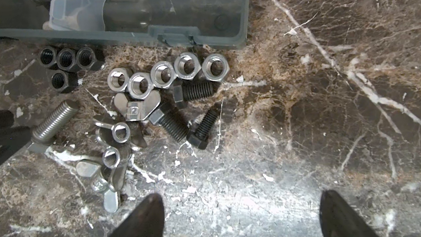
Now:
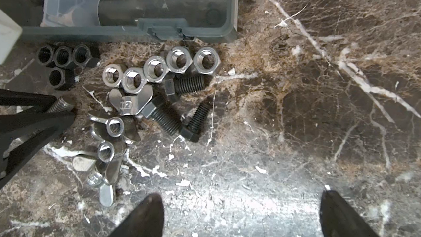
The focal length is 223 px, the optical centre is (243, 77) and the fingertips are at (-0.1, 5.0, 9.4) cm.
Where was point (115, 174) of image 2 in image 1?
[120, 180]
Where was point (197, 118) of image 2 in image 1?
[205, 125]
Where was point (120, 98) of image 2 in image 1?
[126, 103]
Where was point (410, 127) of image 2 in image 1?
[417, 139]
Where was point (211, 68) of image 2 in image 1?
[220, 75]
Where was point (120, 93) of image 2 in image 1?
[125, 98]
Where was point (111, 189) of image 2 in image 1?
[116, 195]
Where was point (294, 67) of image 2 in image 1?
[303, 76]
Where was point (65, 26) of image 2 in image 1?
[72, 30]
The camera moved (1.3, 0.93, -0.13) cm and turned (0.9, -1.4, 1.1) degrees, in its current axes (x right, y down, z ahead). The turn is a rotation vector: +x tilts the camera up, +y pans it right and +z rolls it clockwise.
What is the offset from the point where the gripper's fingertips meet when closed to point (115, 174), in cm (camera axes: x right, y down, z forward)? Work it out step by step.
Match in image 1: (120, 180)
Lens distortion: small
With the camera's turn undone = (120, 180) rotated by (-0.9, 1.4, -1.1) degrees = (128, 185)
Parallax in x = 128 - 115 = 13 px
Pixels from centre = 128 - 243 = -115 px
Depth = (focal length * move right - pixels from centre * move ahead) / parallax = (223 * 1.3 - (-115) * (-0.13)) / 13 = (289.9 - 14.95) / 13 = 274.95 / 13 = 21.1 cm
Right of the camera: about -12.1 cm
Down from the camera: about 8.7 cm
Offset = (right, down, depth) - fingertips = (-12.1, 8.7, 21.1) - (-0.1, 5.0, 9.4) = (-12.0, 3.7, 11.7) cm
If I closed now, would that point be between the fingertips? no
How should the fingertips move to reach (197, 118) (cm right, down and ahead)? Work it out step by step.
Match in image 1: (205, 125)
Lens distortion: small
With the camera's turn undone = (205, 125) rotated by (-0.9, 1.4, -1.1) degrees = (211, 129)
Parallax in x = 211 - 197 = 14 px
Pixels from centre = 211 - 243 = -32 px
Depth = (focal length * move right - pixels from centre * move ahead) / parallax = (223 * 1.3 - (-32) * (-0.13)) / 14 = (289.9 - 4.16) / 14 = 285.74 / 14 = 20.4 cm
Right of the camera: about -4.2 cm
Down from the camera: about 3.6 cm
Offset = (right, down, depth) - fingertips = (-4.2, 3.6, 20.4) - (-0.1, 5.0, 9.4) = (-4.1, -1.4, 11.0) cm
If I closed now, would that point be between the fingertips? no
